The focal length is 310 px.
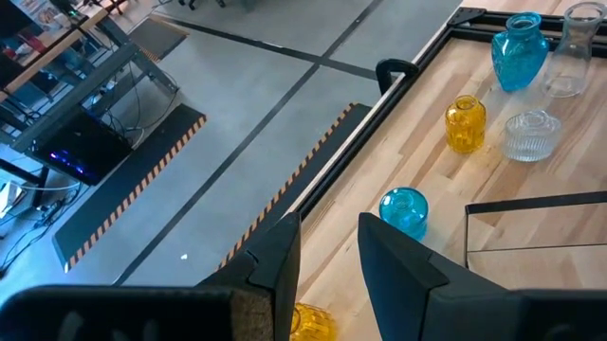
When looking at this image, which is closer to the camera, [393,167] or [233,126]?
[393,167]

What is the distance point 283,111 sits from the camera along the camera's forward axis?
7.150 ft

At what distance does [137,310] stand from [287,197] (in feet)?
5.569

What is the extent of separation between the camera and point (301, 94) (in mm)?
2200

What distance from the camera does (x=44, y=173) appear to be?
2.699 m

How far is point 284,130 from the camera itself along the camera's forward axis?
6.764ft

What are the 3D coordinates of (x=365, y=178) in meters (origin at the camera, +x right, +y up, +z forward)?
(0.116, -0.011, 0.592)

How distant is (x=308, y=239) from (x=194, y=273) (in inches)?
54.00

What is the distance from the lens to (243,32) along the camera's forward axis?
3068 millimetres

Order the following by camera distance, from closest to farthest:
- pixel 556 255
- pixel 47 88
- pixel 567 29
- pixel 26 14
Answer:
pixel 556 255, pixel 567 29, pixel 26 14, pixel 47 88

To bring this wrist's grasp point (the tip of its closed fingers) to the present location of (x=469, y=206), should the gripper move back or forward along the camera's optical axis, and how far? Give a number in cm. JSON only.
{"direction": "forward", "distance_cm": 20.5}

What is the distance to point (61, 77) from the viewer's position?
2.813m

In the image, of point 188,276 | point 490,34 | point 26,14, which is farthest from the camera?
point 26,14

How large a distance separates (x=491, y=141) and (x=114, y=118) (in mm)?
3033

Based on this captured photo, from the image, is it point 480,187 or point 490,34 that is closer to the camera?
point 480,187

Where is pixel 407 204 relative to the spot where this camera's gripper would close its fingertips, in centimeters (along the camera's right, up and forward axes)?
(13.4, -2.5, 32.5)

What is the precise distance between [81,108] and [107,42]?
3.601 feet

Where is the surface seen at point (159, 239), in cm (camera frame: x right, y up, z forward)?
(-93.3, -42.4, 195.8)

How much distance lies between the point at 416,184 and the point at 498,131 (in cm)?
17.2

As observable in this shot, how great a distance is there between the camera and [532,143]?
45.9 cm

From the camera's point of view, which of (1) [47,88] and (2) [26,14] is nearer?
(2) [26,14]

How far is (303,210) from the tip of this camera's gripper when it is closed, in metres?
0.489

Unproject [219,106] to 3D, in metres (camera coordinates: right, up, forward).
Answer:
(-0.704, 0.546, 2.515)

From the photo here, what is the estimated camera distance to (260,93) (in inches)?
94.36

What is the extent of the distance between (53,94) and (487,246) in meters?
3.858

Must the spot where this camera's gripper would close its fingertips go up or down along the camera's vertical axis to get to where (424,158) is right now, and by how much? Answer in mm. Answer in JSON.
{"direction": "up", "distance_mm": 46}

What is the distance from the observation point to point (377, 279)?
8.6 cm
